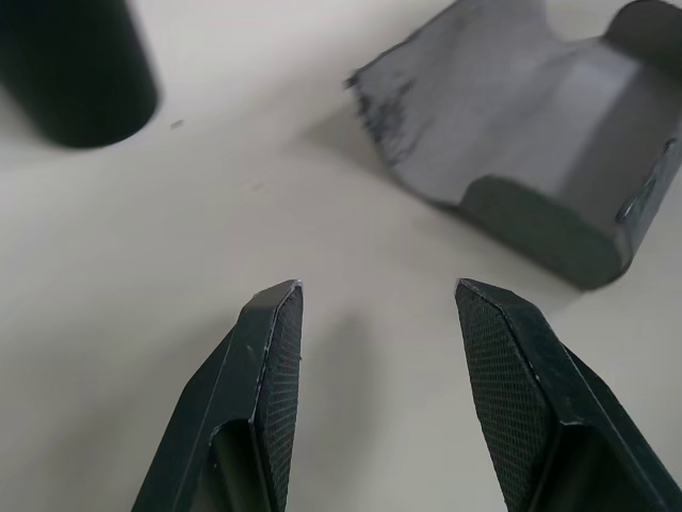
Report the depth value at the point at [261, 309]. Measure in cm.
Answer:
Approx. 7.9cm
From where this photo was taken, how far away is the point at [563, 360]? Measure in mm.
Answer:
Approx. 66mm
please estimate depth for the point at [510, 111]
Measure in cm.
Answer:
Approx. 19.8cm
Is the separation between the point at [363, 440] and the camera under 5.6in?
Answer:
Yes
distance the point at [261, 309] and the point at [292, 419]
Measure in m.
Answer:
Approx. 0.022m
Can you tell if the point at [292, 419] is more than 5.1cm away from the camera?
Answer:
Yes
